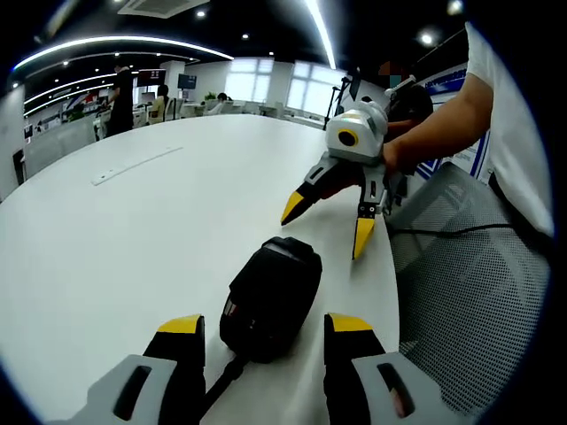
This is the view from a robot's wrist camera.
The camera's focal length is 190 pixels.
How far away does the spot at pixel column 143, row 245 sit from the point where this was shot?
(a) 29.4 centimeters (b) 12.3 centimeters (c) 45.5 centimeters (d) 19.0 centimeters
(d) 19.0 centimeters

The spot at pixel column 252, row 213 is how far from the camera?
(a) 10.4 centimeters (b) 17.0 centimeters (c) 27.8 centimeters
(c) 27.8 centimeters

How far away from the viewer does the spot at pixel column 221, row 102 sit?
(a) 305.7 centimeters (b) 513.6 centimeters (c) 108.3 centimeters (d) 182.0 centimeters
(a) 305.7 centimeters

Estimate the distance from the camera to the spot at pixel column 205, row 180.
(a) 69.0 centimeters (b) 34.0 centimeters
(b) 34.0 centimeters

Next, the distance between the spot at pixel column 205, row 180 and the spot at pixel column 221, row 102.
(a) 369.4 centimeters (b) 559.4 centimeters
(a) 369.4 centimeters

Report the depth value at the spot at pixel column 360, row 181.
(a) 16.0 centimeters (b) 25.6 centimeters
(b) 25.6 centimeters

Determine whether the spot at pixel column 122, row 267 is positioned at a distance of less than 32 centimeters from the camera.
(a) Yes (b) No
(a) Yes

